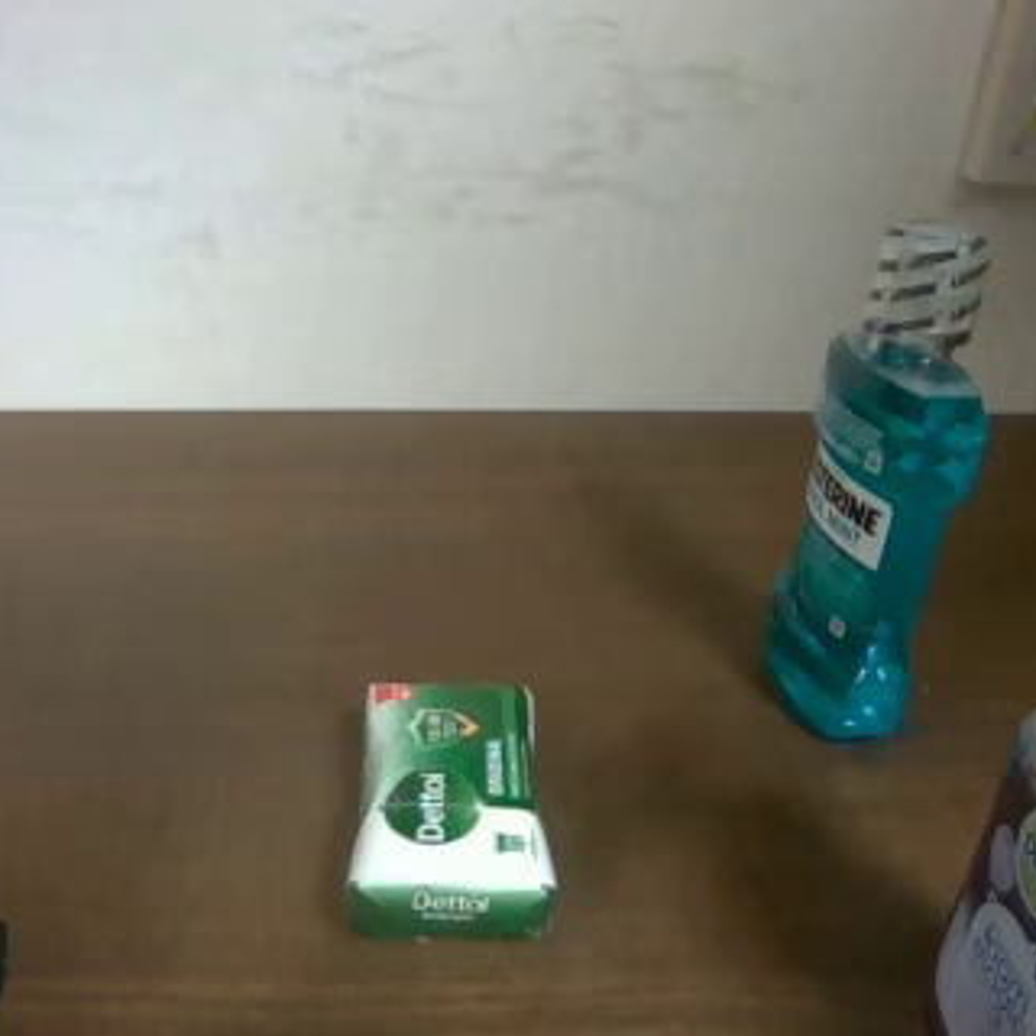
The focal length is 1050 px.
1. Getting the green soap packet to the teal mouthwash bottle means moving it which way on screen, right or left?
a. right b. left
a.
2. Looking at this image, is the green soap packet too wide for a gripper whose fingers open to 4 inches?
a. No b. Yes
a.
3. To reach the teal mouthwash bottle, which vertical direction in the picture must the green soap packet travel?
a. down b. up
b.
